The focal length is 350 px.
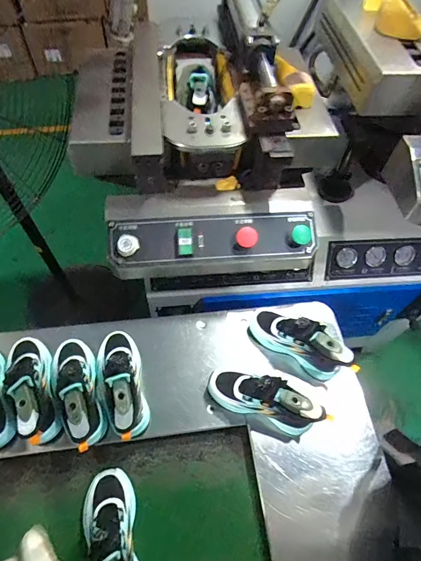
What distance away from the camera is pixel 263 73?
693 millimetres

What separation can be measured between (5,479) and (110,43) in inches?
36.10

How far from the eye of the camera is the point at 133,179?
71.2 cm

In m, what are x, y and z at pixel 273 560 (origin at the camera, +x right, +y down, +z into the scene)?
(0.101, 0.444, 0.550)

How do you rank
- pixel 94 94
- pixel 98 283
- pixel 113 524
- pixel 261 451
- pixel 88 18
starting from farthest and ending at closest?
pixel 98 283 → pixel 94 94 → pixel 88 18 → pixel 261 451 → pixel 113 524

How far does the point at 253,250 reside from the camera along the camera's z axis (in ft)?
2.223

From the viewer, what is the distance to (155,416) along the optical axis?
642mm

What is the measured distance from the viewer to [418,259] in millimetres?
901

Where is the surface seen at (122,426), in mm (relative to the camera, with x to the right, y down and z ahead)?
(-141, 234, 555)

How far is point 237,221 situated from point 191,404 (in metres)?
0.367

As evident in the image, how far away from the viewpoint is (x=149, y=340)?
71.5 centimetres

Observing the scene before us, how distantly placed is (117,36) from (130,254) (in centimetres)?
50.8

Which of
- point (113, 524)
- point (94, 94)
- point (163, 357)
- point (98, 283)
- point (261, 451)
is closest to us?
point (113, 524)

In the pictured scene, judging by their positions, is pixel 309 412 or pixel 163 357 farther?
pixel 163 357

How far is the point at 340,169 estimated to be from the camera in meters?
0.880

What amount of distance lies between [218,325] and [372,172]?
55.4 cm

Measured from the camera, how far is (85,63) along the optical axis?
34.69 inches

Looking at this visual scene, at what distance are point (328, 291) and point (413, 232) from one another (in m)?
0.252

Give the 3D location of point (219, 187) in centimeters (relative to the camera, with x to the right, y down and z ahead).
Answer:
(1.9, -19.4, 72.3)

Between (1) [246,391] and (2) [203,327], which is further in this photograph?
(2) [203,327]

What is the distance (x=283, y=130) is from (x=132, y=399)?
55.8 centimetres

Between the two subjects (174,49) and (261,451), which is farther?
(174,49)

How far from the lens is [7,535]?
0.587 metres
